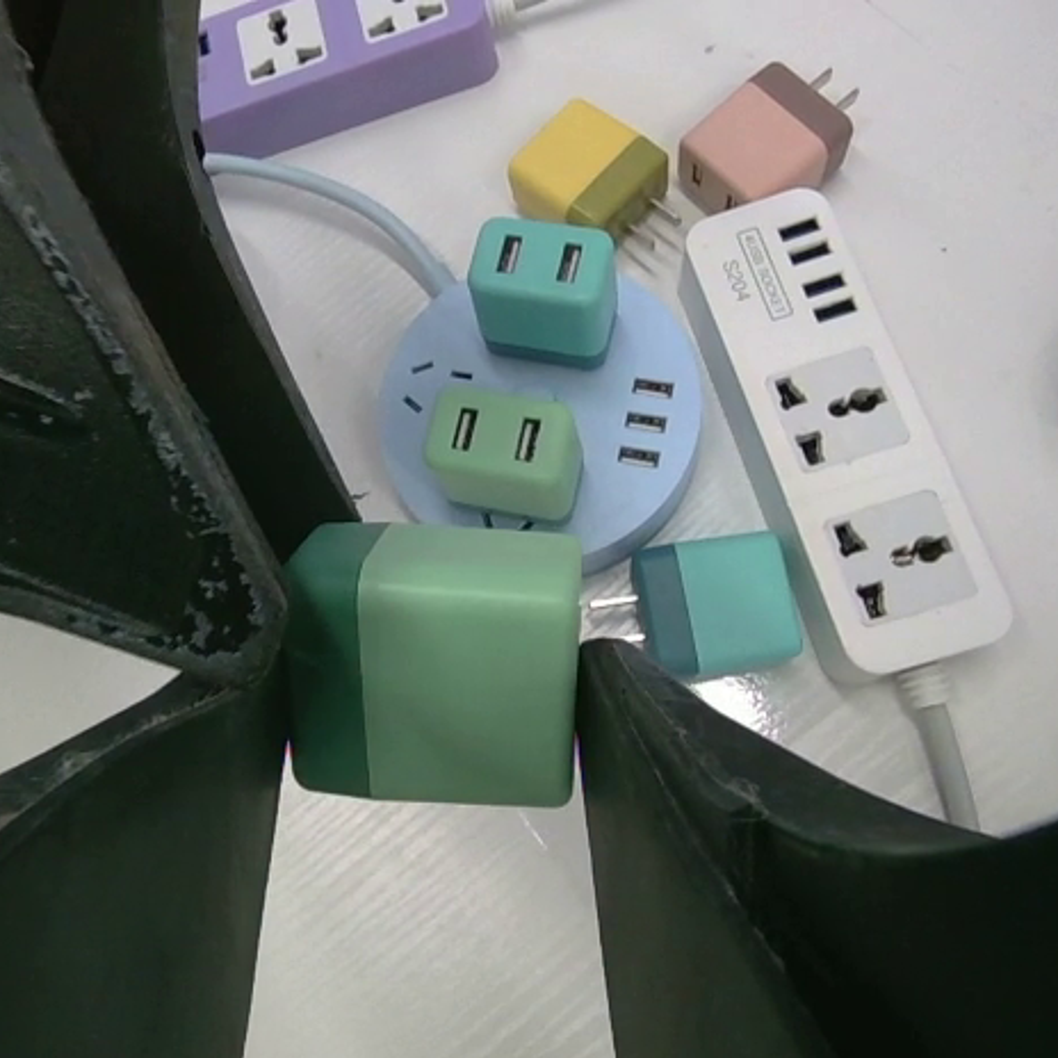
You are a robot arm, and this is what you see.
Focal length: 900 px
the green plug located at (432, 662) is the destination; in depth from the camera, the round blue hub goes closer
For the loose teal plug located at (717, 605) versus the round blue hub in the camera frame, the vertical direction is down.
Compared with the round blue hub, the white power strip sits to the right in the photo.
